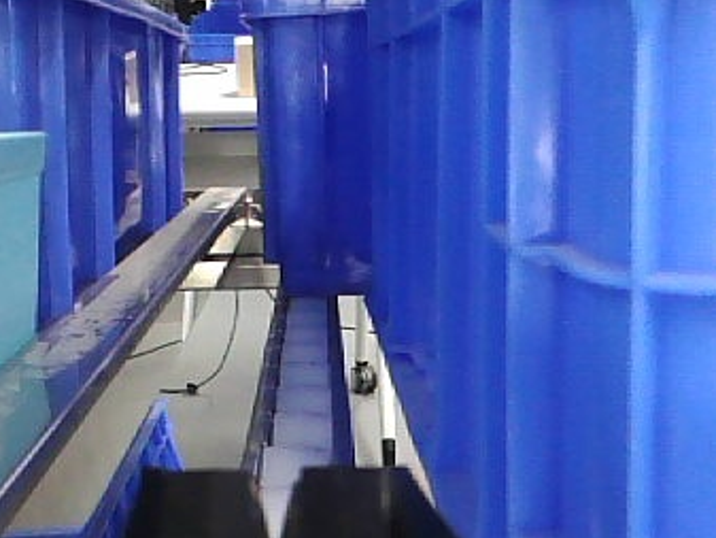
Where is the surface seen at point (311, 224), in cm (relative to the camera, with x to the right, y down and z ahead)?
(-2.7, -2.5, 59.6)

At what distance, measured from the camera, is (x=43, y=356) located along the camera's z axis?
389 mm

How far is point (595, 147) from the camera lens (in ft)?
0.543

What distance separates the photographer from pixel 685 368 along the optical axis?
0.516 ft

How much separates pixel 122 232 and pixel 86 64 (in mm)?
132

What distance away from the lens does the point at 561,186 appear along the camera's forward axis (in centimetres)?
18.1

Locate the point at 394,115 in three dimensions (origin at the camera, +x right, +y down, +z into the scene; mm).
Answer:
(14, -61, 417)

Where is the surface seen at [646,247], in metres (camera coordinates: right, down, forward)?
(0.042, -0.003, 0.159)

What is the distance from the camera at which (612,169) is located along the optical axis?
6.26 inches

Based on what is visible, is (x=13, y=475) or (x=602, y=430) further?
(x=13, y=475)

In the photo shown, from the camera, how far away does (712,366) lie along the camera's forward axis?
0.157 meters

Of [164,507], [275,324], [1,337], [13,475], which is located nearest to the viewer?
[164,507]

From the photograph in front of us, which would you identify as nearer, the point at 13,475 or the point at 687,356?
the point at 687,356

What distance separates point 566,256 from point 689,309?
0.023 meters

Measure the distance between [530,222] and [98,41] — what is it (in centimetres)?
39.3

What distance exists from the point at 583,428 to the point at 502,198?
56 mm

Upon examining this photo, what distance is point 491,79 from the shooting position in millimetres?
215

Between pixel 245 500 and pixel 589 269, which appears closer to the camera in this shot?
pixel 245 500

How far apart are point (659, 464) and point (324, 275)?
1.467 ft

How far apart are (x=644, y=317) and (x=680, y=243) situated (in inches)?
0.55

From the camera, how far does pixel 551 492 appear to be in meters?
0.202

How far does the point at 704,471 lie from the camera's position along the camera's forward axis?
0.523 ft

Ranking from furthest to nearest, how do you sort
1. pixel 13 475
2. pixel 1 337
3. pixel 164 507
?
pixel 1 337 → pixel 13 475 → pixel 164 507
